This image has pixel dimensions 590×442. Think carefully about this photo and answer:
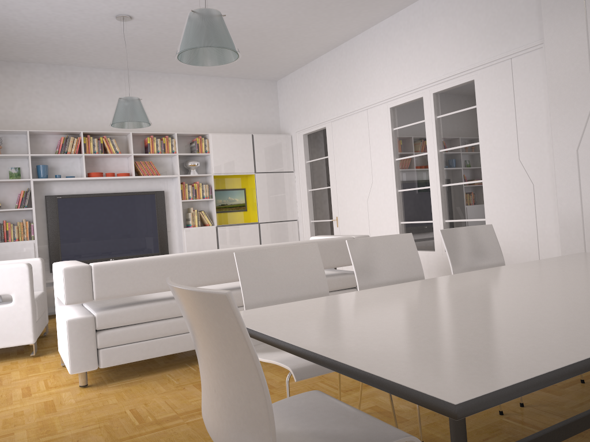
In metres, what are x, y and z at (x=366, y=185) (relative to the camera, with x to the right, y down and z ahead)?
(0.99, -0.34, 7.08)

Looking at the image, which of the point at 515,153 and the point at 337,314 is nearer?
the point at 337,314

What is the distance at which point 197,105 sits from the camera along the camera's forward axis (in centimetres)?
837

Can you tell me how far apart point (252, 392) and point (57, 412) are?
2453 millimetres

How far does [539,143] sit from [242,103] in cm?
525

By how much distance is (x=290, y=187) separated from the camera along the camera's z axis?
8.72 metres

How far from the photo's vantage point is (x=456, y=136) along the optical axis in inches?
225

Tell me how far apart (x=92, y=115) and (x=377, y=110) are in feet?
13.7

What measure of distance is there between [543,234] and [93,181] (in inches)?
233

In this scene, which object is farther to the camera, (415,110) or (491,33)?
(415,110)

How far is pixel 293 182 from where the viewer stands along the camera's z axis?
8753 mm

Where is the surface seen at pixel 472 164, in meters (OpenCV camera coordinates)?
(1.92, -0.50, 5.53)

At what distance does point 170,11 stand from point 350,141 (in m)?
2.98

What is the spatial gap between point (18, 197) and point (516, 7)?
632cm

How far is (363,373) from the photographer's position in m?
1.14

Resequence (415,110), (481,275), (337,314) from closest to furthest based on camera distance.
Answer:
(337,314), (481,275), (415,110)

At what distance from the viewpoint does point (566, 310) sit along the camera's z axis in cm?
159

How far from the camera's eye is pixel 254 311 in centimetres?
197

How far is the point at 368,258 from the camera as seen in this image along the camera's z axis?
9.28 feet

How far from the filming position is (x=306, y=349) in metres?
1.36

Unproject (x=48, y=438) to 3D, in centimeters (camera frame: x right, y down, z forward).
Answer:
(-131, 121, 271)

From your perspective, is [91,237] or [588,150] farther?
[91,237]

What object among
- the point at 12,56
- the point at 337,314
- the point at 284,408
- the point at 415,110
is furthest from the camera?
the point at 12,56
